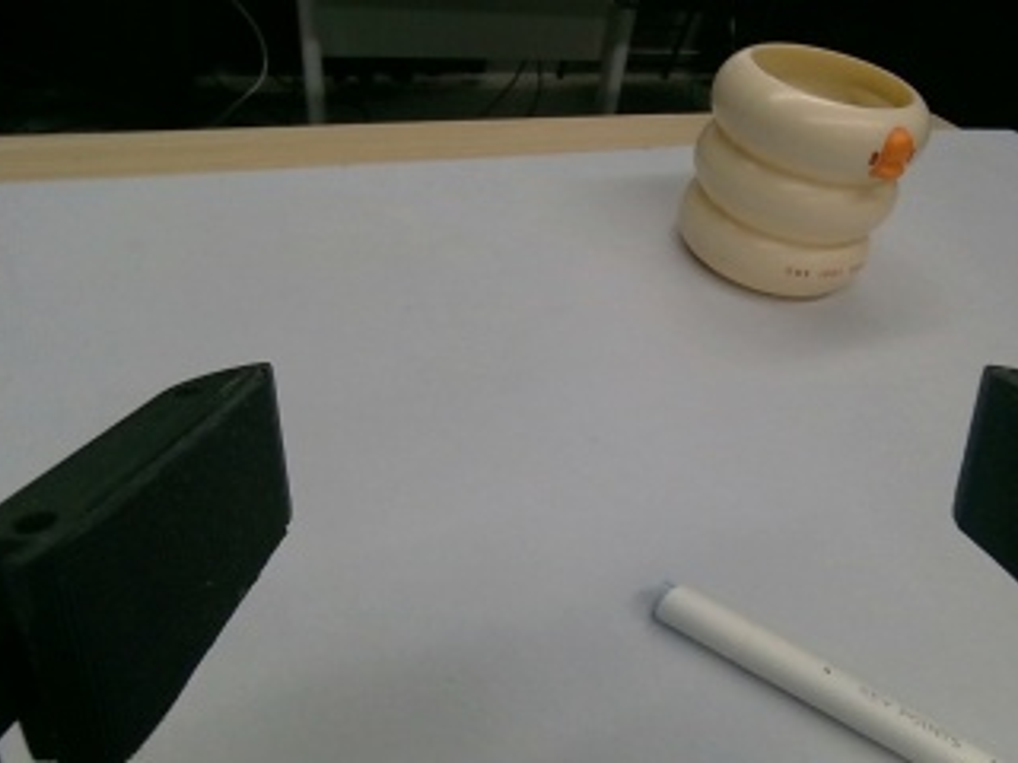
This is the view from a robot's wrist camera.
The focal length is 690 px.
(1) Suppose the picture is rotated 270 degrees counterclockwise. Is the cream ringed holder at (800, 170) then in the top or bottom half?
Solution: bottom
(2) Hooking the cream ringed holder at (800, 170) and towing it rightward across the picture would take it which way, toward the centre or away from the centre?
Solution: away from the centre
